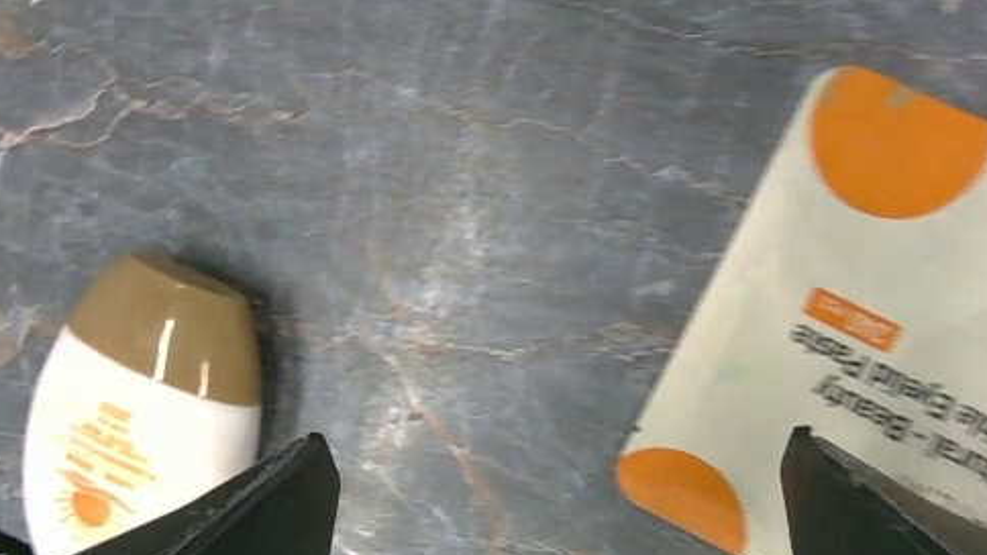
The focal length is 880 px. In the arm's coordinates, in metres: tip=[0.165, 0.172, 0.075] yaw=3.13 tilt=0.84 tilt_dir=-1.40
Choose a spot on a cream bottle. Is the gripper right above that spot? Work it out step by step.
Cream bottle: at (141, 429)
Going straight down, the gripper lands at: (618, 406)
Offset right in the picture ≈ -0.114 m
Offset up in the picture ≈ -0.005 m
Picture right, in the arm's axes = (cos(yaw), sin(yaw)) = (cos(3.13), sin(3.13)) = (-1.000, 0.012)
Picture up, in the arm's axes = (-sin(yaw), cos(yaw)) = (-0.012, -1.000)
Move = offset right × picture right + offset up × picture up = -0.114 × (-1.000, 0.012) + (-0.005) × (-0.012, -1.000) = (0.114, 0.004) m
Target = tip + move = (0.165, 0.172) + (0.114, 0.004) = (0.279, 0.176) m
Length of the move = √(0.114² + 0.004²) = 0.114 m
Lined up (within 0.02 m)? 0.114 ≥ 0.02, so no
